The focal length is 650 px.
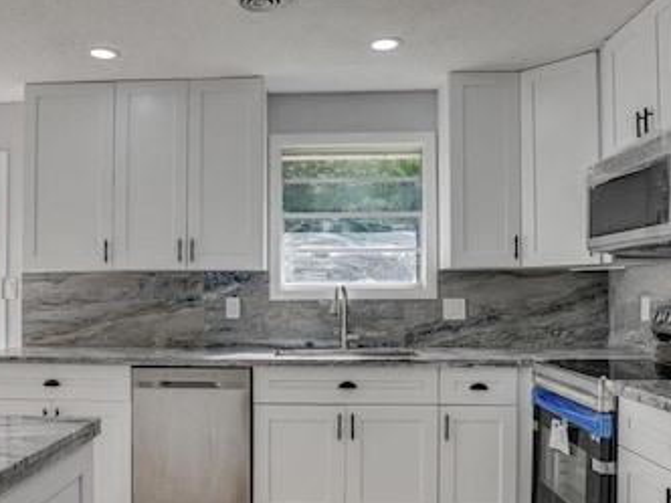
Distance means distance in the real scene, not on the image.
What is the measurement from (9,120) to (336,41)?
2131 mm

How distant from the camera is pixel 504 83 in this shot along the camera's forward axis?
3.64m

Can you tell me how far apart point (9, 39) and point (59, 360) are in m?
1.54

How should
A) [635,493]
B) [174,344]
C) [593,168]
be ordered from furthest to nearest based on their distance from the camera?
1. [174,344]
2. [593,168]
3. [635,493]

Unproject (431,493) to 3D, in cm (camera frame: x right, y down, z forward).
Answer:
(45, 118, 318)

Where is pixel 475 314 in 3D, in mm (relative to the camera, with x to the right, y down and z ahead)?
(778, 365, 3857)

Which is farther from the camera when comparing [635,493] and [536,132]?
[536,132]

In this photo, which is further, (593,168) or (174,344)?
(174,344)

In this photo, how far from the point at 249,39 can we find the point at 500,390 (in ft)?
6.63

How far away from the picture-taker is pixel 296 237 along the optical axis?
12.7 feet

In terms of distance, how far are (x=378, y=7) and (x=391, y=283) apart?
1.63 meters

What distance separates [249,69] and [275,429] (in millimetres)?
1839

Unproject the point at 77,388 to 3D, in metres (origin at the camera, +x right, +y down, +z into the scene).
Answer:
(-1.31, 0.70, 3.12)

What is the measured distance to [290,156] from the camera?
3.91 m

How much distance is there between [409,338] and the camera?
12.6 feet

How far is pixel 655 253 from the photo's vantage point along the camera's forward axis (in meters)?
2.87

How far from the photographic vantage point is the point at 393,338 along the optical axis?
3815 mm

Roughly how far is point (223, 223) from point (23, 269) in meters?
1.19

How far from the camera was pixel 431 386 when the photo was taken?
126 inches

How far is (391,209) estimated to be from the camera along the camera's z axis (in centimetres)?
393

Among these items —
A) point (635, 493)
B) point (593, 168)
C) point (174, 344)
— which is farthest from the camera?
point (174, 344)

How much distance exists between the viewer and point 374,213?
12.8 ft
